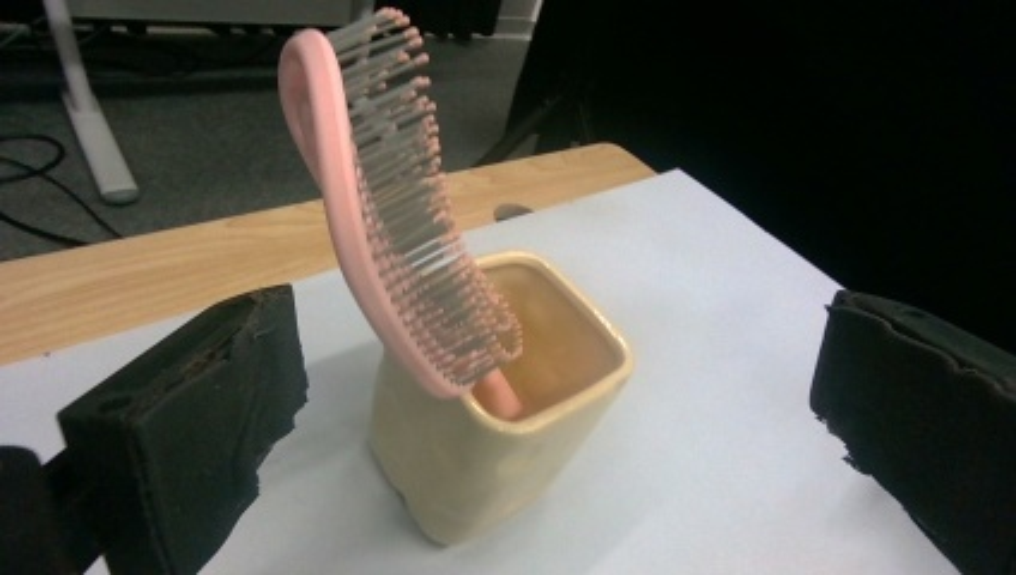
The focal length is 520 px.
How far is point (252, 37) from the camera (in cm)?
182.5
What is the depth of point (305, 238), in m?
0.391
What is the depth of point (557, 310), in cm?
24.1
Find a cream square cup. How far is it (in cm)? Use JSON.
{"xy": [492, 425], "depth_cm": 17.3}
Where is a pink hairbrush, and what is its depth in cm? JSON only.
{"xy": [377, 204], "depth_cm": 11.6}
